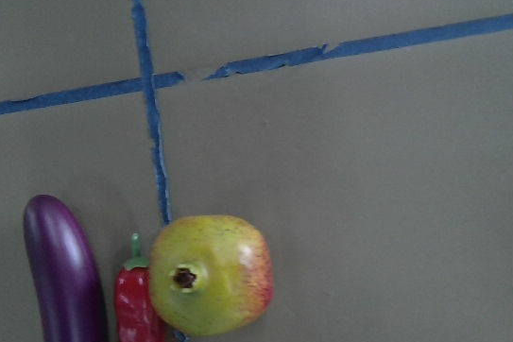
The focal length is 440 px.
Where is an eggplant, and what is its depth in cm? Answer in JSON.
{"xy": [60, 256], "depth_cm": 29.5}
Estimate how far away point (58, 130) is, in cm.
33.2
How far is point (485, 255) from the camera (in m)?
0.293
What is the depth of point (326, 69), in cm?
30.6
